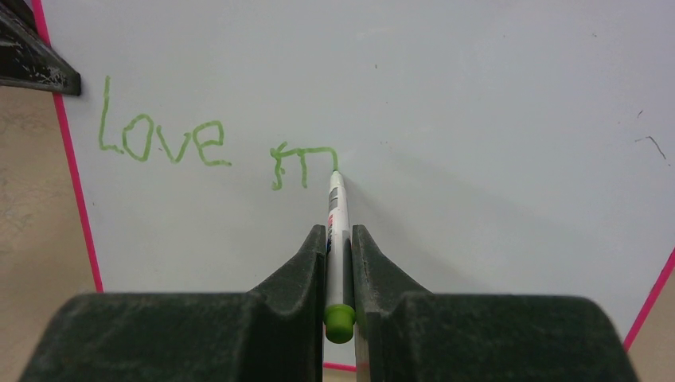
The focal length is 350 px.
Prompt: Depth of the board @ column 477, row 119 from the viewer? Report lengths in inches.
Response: The board @ column 477, row 119 sits about 8.0 inches away.

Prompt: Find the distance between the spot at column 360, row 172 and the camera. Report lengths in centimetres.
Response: It's 22.2 centimetres away.

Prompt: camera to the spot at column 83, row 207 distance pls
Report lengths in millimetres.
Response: It's about 248 millimetres away.

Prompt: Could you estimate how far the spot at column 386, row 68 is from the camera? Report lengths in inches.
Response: Its depth is about 7.8 inches.

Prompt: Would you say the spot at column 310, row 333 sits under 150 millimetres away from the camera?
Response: Yes.

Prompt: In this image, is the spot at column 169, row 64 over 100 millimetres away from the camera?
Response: Yes.

